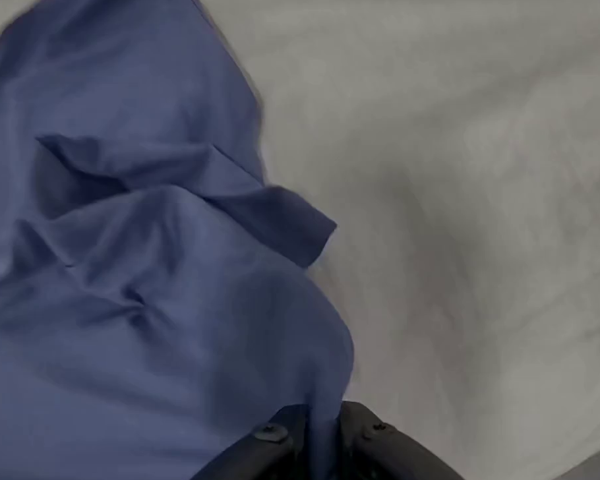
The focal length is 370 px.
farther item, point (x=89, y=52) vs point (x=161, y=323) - Point (x=89, y=52).
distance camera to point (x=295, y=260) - 0.161 m.
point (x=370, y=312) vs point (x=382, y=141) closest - Point (x=370, y=312).
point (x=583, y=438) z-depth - 0.113 m.
